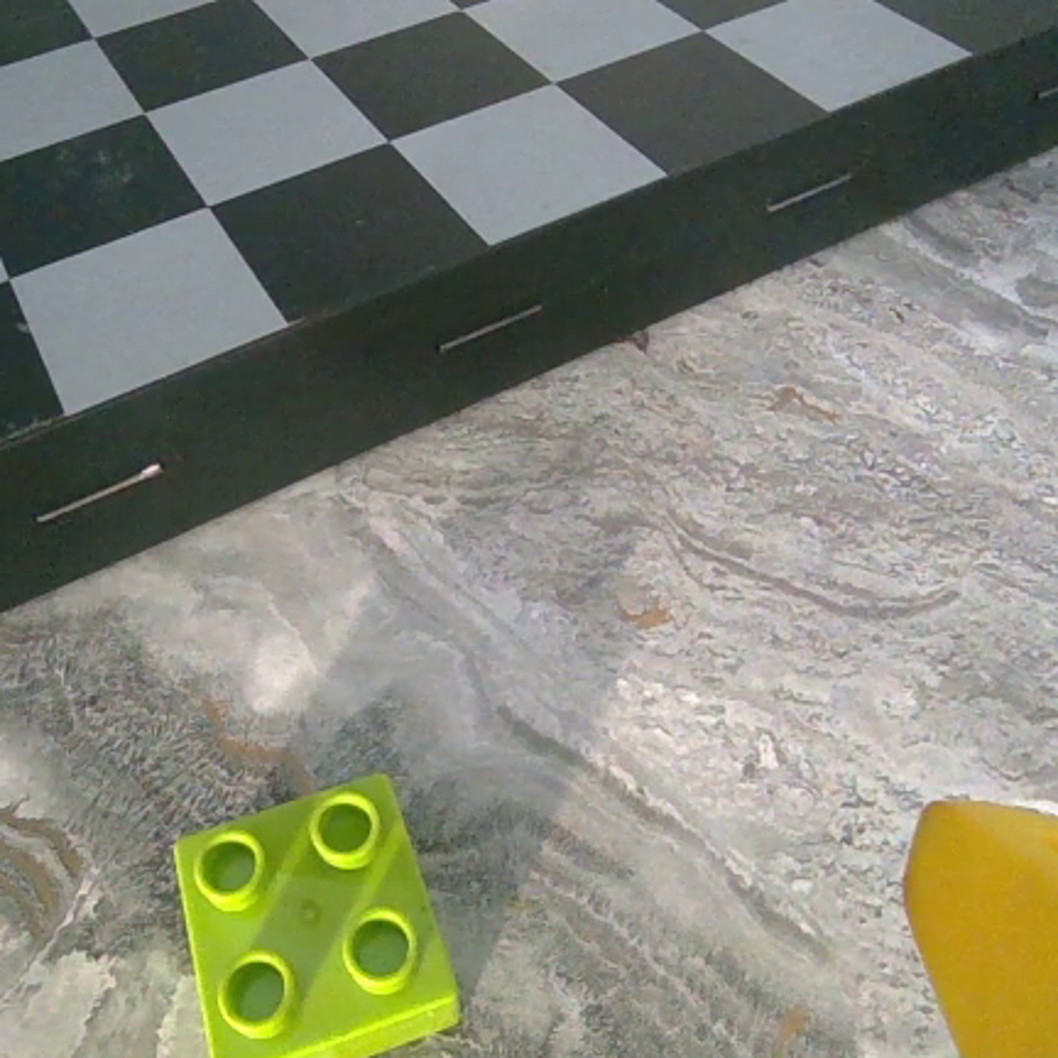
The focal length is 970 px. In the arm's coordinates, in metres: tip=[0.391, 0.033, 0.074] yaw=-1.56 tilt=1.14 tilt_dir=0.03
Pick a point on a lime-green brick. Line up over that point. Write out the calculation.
Lime-green brick: pixel (319, 936)
Spot straight below the gripper: (430, 967)
Gap right in the picture ~ -0.014 m
Gap up in the picture ~ 0.003 m
Picture right, in the arm's axes = (cos(yaw), sin(yaw)) = (cos(-1.56), sin(-1.56)) = (0.011, -1.000)
Picture up, in the arm's axes = (-sin(yaw), cos(yaw)) = (1.000, 0.011)
Move = gap right * picture right + gap up * picture up = -0.014 * (0.011, -1.000) + 0.003 * (1.000, 0.011) = (0.003, 0.014) m
Target = tip + move = (0.391, 0.033) + (0.003, 0.014) = (0.394, 0.047) m
Length of the move = sqrt(0.003**2 + 0.014**2) = 0.014 m
Lined up before moving (within 0.02 m)? 0.014 < 0.02, so yes
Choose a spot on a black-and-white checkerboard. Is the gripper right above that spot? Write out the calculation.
Black-and-white checkerboard: pixel (344, 135)
Spot straight below the gripper: (430, 967)
Gap right in the picture ~ -0.016 m
Gap up in the picture ~ 0.155 m
Picture right, in the arm's axes = (cos(yaw), sin(yaw)) = (cos(-1.56), sin(-1.56)) = (0.011, -1.000)
Picture up, in the arm's axes = (-sin(yaw), cos(yaw)) = (1.000, 0.011)
Move = gap right * picture right + gap up * picture up = -0.016 * (0.011, -1.000) + 0.155 * (1.000, 0.011) = (0.155, 0.018) m
Target = tip + move = (0.391, 0.033) + (0.155, 0.018) = (0.546, 0.051) m
Length of the move = sqrt(0.155**2 + 0.018**2) = 0.156 m
Lined up (within 0.02 m)? 0.156 >= 0.02, so no
